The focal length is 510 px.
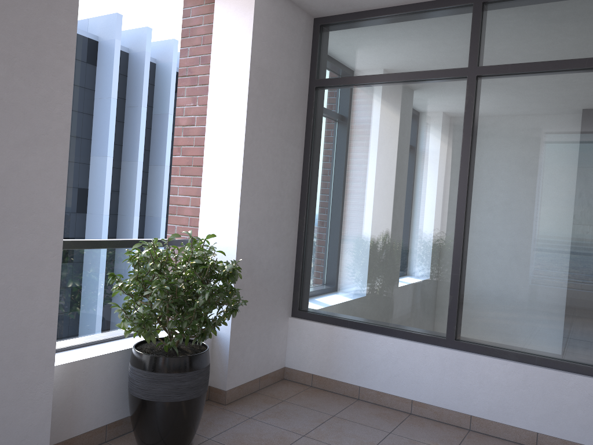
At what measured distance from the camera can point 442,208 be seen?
357 centimetres

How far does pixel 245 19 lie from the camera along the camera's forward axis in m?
3.47

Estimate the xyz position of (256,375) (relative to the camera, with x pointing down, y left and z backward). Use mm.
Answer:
(1124, 296, -3782)

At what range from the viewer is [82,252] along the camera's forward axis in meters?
2.84

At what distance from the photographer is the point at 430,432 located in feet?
10.8

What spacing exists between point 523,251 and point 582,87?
1.07 meters

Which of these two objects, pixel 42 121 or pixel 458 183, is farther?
pixel 458 183

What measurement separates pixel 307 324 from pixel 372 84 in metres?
1.91

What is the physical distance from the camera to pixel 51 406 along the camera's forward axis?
7.76ft

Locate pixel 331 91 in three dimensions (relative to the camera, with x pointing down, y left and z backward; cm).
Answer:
(-103, -28, -403)

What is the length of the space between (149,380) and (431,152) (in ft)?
7.75

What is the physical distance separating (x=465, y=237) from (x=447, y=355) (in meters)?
0.80

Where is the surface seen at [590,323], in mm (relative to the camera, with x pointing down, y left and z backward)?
(605, -1774, -3094)

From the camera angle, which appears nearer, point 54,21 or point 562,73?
point 54,21

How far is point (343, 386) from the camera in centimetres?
386

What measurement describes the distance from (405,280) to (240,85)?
1790 mm

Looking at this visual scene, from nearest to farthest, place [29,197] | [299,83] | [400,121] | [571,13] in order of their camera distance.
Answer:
[29,197] < [571,13] < [400,121] < [299,83]

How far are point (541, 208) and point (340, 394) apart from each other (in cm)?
194

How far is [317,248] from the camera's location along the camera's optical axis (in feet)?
13.4

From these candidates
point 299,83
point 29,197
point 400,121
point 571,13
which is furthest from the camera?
point 299,83

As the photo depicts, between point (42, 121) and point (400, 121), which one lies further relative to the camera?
point (400, 121)

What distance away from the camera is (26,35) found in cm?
214

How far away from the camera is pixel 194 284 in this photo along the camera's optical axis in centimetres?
268
